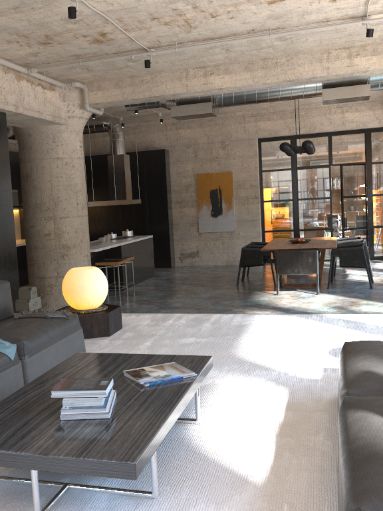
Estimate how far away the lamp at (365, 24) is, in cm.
667.7
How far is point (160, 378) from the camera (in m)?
3.232
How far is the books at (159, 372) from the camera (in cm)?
323.9
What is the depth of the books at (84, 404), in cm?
280.1
